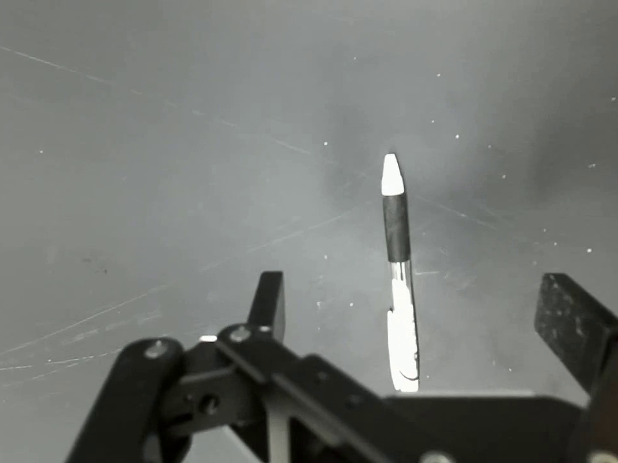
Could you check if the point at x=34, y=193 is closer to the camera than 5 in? no
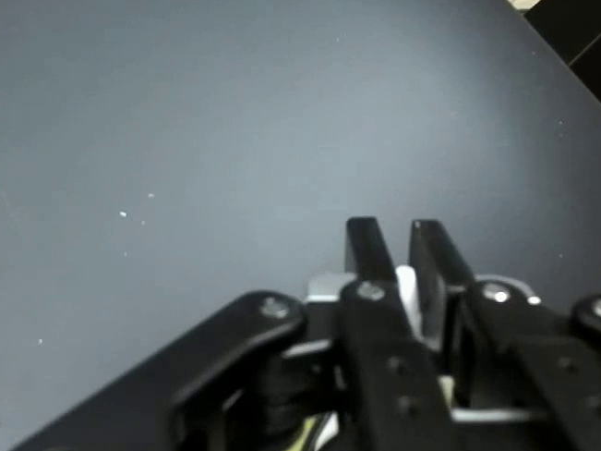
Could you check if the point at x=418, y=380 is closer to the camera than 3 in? no
